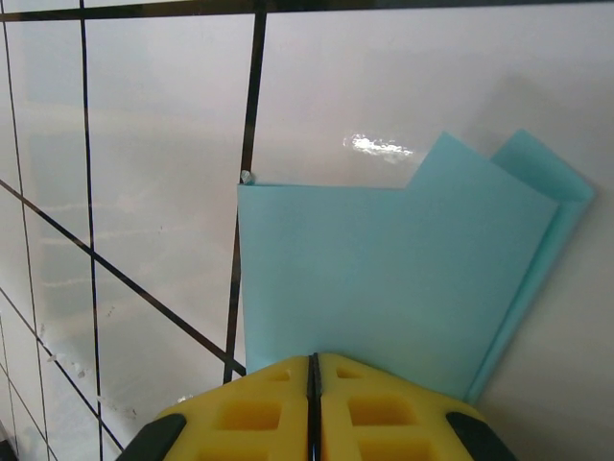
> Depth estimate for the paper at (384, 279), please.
about 7.9 cm
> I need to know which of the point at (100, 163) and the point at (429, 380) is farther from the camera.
the point at (100, 163)
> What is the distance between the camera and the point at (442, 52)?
about 6.4 cm
